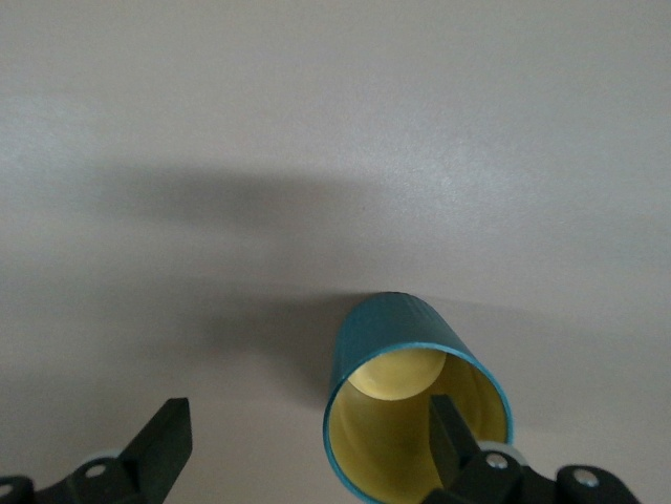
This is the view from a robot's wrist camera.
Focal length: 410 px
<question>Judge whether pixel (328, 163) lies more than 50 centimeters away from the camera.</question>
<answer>No.</answer>
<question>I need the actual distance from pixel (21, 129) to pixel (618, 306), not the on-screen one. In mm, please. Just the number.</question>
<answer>388</answer>
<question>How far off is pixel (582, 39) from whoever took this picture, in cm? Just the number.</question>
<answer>23.3</answer>
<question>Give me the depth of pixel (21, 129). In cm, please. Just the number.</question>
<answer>24.5</answer>
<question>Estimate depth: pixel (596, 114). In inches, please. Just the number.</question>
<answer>9.4</answer>
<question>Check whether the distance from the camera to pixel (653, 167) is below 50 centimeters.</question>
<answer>Yes.</answer>
